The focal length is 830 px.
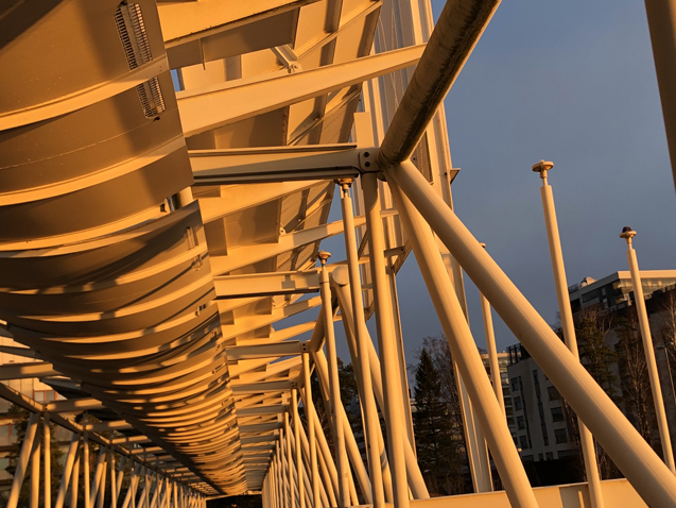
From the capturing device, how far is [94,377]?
1268 centimetres

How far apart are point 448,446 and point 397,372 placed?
2083 inches

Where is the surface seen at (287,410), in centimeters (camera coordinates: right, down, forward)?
(-168, 519, 2763)

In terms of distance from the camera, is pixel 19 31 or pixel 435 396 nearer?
pixel 19 31

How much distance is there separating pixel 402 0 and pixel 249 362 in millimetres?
9731

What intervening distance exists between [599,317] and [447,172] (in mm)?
41106

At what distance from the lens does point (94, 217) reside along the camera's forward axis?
6362 millimetres

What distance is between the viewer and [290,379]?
23275 millimetres

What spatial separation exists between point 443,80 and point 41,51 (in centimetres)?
231

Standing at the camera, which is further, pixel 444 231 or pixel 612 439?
pixel 444 231

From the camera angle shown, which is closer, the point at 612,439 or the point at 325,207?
the point at 612,439

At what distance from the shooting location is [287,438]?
101 feet

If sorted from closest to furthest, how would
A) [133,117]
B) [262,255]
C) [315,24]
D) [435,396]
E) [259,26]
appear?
[133,117]
[259,26]
[315,24]
[262,255]
[435,396]

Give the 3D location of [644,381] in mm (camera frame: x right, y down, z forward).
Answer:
(16683, 6896, 44738)

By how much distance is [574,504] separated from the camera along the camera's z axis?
33.3 feet

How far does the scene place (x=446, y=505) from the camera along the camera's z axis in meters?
9.59

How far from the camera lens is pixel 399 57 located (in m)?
7.61

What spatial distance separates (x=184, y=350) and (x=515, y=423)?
70723 millimetres

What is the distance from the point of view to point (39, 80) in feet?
14.3

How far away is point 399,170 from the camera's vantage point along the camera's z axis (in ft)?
22.4

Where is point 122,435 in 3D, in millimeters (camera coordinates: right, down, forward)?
(-8414, 7083, 32827)

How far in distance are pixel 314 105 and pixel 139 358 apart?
4476mm

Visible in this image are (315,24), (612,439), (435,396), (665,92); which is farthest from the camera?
(435,396)
